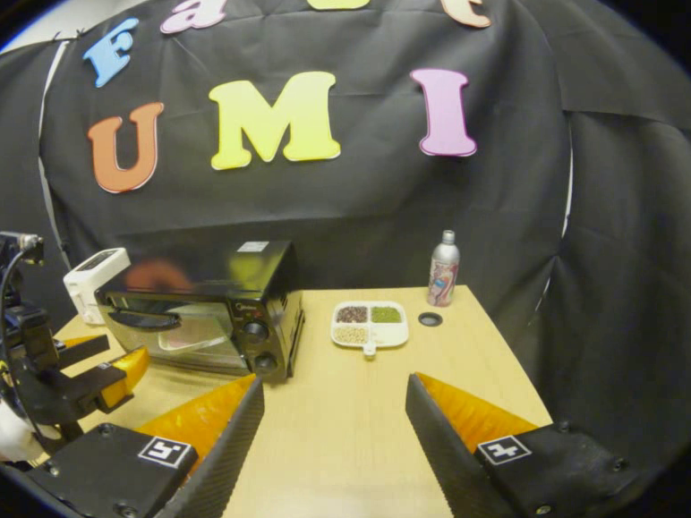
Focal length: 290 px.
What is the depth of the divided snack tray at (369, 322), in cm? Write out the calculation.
Physical size ≈ 15.9 cm
Edges: (330, 328), (407, 328)
Size in pixels = 407 - 330 = 77 px
Distance = focal length · physical size / size in pixels = 290 · 15.9 / 77 = 59.9 cm
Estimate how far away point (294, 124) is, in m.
0.687
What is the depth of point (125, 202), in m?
0.777
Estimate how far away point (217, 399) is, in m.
0.115
